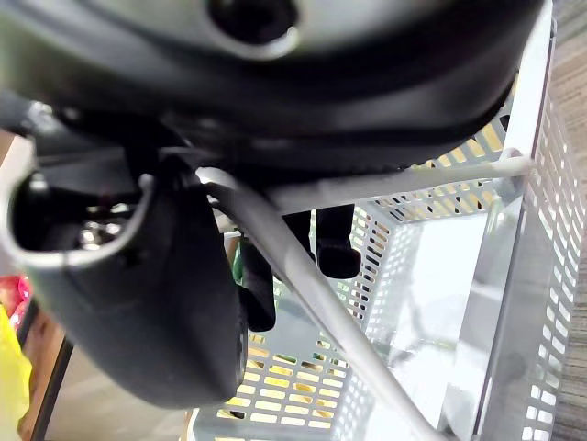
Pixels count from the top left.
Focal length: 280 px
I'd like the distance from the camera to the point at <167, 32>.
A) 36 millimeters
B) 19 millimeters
A
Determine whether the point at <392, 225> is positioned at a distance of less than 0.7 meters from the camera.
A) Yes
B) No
A
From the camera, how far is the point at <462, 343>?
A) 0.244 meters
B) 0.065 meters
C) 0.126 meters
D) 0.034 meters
C
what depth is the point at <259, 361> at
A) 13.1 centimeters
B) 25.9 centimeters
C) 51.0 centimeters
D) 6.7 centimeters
B
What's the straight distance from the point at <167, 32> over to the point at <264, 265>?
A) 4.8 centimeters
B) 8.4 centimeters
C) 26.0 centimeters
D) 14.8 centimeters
B
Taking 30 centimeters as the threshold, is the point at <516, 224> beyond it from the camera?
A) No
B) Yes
A
